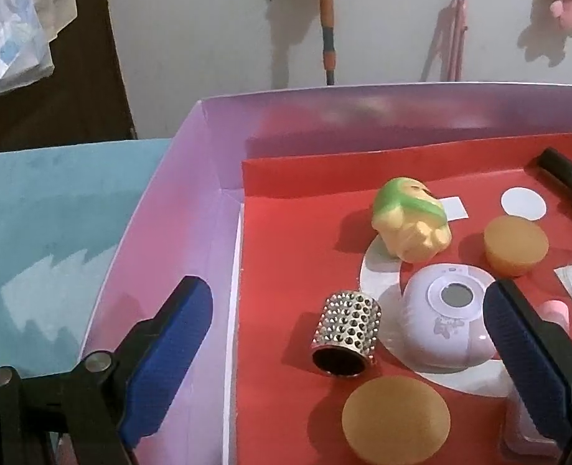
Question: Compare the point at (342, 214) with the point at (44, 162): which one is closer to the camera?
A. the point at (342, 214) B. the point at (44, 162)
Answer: A.

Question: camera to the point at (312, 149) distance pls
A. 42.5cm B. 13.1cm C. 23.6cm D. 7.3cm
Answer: C.

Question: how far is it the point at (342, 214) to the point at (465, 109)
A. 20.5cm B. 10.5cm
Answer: B.

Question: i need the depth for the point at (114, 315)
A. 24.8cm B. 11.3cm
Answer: B.

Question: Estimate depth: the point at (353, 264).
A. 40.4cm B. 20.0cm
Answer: B.

